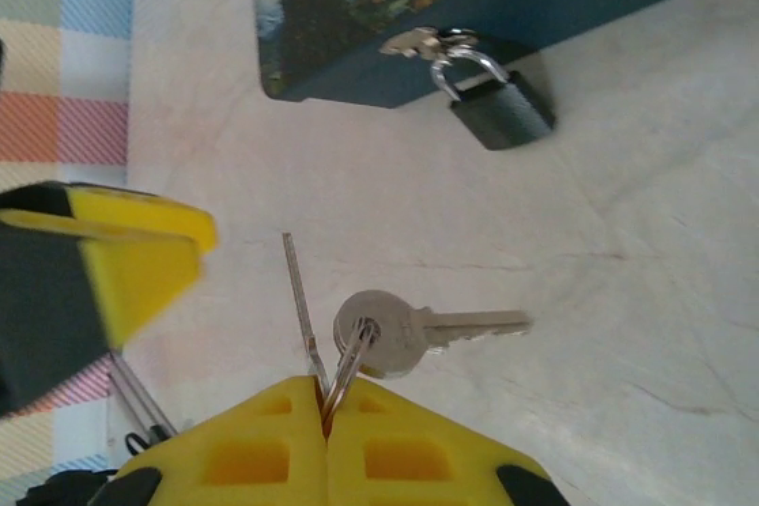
The vertical direction in the picture that takes the padlock seen at (503, 109) to the key seen at (410, 331) is down.
the depth move for the padlock seen at (503, 109) to reach the key seen at (410, 331), relative to the camera, is closer
